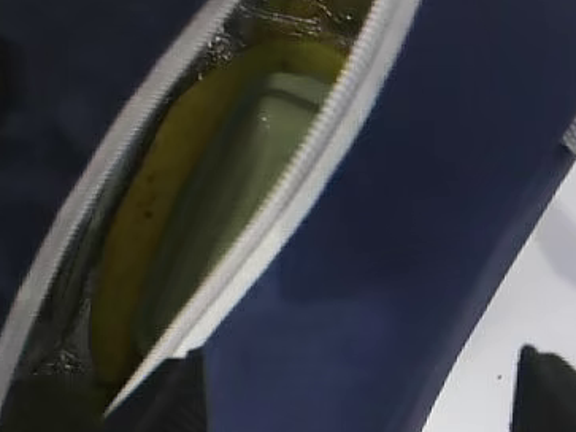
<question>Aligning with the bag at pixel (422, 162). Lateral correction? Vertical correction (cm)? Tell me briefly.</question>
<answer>It needs 1.5cm to the right and 2.3cm up.</answer>
